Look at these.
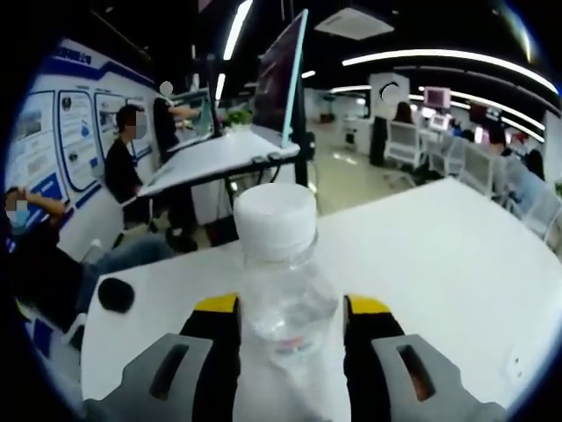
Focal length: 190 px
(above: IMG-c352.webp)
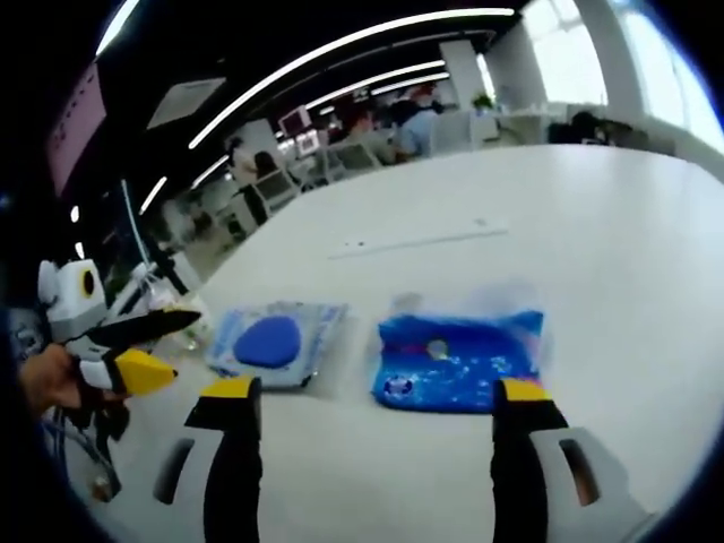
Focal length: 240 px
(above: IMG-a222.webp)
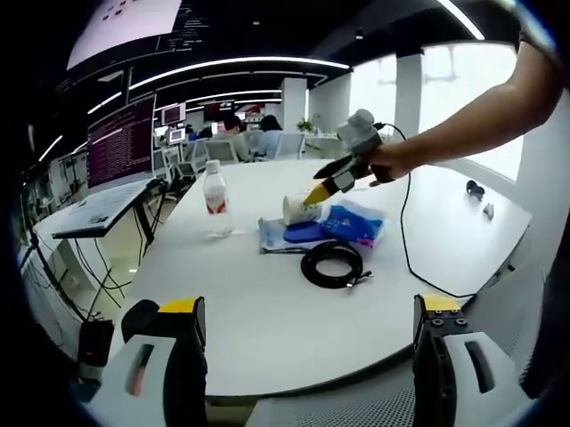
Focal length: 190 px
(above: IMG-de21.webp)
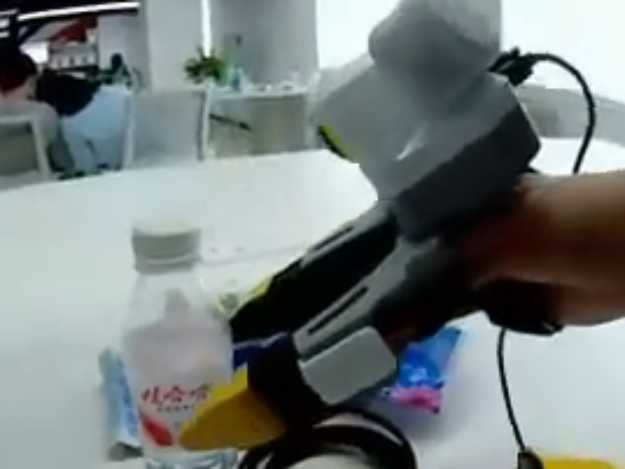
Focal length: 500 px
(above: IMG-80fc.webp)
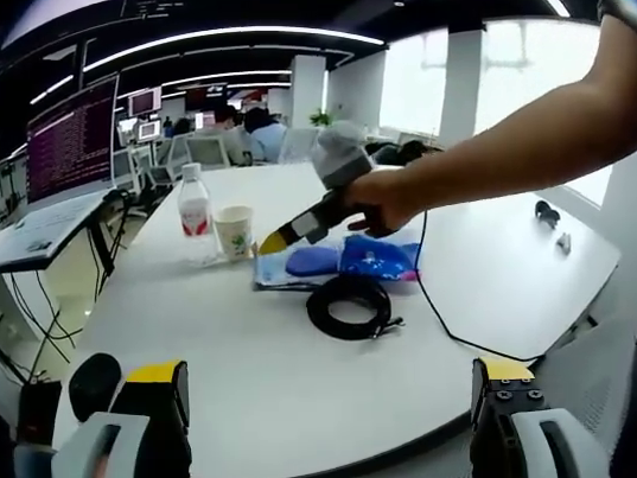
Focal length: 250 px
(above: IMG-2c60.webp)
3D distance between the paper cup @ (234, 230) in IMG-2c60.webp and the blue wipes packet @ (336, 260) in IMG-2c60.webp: 18.0 cm.
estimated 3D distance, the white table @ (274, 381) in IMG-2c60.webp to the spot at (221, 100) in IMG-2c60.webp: 348.4 cm.
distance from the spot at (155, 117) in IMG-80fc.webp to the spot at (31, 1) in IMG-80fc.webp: 481.9 cm.
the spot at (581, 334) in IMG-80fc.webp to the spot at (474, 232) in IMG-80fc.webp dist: 38.2 cm.
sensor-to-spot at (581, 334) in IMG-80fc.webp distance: 46.0 cm.
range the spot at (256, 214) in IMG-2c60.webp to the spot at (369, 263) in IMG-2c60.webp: 35.3 cm.
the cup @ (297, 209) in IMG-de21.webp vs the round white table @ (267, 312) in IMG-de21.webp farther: The cup.
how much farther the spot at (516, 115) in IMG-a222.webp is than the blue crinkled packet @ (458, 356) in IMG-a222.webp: 188.8 cm.
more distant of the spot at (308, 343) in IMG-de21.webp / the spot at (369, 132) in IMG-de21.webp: The spot at (369, 132) in IMG-de21.webp.
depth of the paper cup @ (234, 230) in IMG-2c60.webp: 40.1 cm.
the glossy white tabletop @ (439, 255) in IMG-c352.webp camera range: 24.6 cm.
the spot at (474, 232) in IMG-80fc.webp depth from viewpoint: 17.2 cm.
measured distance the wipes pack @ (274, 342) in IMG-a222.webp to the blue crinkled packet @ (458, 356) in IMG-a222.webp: 20.3 cm.
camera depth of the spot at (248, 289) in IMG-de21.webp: 29.3 cm.
